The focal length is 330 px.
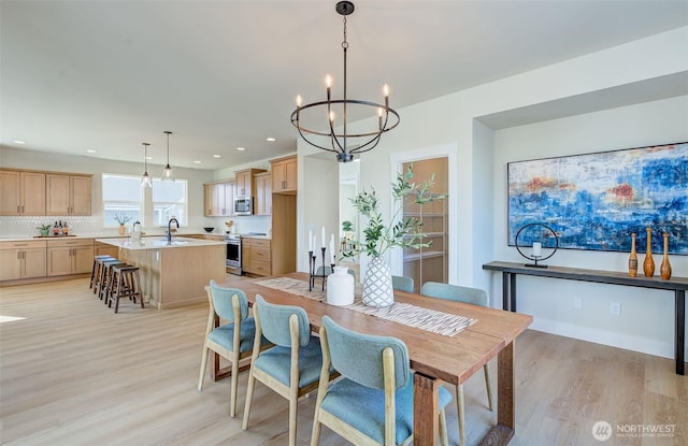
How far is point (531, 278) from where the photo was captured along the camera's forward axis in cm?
377

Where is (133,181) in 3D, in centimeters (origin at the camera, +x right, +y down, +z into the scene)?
(-503, -100, 798)

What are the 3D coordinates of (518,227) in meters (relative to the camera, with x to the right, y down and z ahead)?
(1.99, 0.05, 3.79)

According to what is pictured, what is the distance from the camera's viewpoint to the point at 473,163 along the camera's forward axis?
11.3 feet

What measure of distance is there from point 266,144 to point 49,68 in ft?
10.6

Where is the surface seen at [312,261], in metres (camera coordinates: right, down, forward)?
(-0.23, 0.28, 2.42)

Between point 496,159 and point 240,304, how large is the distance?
3351mm

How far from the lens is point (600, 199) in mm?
3289

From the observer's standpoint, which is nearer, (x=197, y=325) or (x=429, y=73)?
(x=429, y=73)

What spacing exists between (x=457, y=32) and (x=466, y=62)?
0.51 meters

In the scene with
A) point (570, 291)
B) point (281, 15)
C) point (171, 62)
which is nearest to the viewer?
point (281, 15)

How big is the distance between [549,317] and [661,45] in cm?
263

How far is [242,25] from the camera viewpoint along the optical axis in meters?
2.29

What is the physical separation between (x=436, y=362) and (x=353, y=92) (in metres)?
2.94

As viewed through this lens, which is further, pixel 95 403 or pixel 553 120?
pixel 553 120

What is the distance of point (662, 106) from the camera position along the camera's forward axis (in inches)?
117

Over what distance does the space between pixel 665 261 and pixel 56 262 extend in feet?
29.9

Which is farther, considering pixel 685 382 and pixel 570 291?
pixel 570 291

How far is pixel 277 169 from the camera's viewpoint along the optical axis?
20.5 ft

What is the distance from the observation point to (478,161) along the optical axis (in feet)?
11.7

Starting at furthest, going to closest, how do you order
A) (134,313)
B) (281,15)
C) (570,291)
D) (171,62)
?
(134,313) → (570,291) → (171,62) → (281,15)

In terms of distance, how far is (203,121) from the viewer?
457 cm

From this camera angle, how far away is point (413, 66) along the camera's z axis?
290 centimetres
